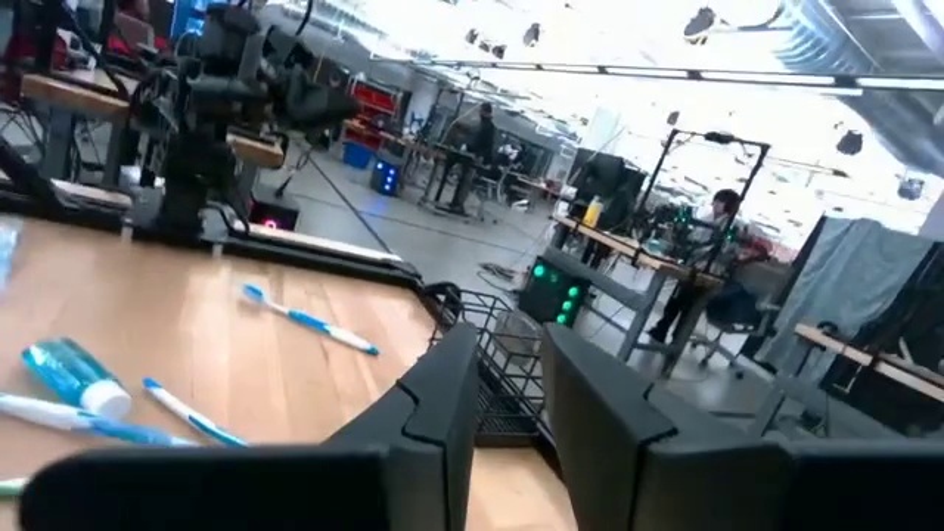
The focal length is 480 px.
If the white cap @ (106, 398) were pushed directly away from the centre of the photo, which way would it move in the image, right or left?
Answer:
left
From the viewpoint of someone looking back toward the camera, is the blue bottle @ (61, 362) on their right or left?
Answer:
right
